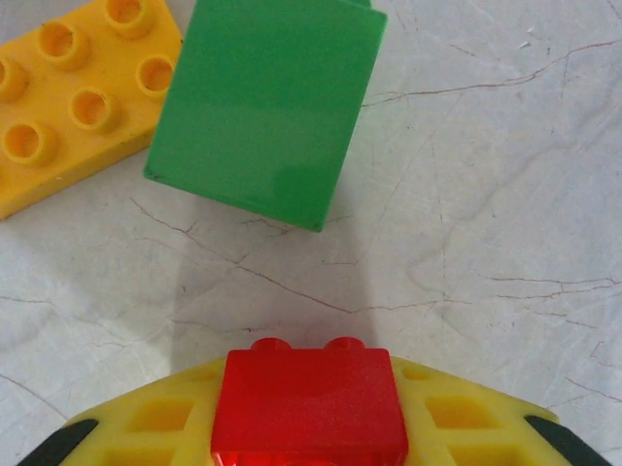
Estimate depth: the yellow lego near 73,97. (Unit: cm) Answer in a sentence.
The yellow lego near 73,97 has a depth from the camera of 8.0 cm.
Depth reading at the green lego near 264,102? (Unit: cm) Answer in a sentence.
The distance from the camera to the green lego near 264,102 is 6.3 cm.
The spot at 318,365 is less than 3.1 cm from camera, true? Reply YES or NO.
NO.
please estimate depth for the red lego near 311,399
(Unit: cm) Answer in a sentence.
As far as I can tell, the red lego near 311,399 is 6.4 cm from the camera.
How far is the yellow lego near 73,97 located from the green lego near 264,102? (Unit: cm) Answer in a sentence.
Going straight from the yellow lego near 73,97 to the green lego near 264,102 covers 4.6 cm.
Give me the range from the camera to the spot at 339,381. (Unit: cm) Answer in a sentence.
Looking through the camera, the spot at 339,381 is about 6.7 cm away.
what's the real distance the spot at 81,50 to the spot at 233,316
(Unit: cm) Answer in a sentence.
The spot at 233,316 lies at a distance from the spot at 81,50 of about 6.9 cm.
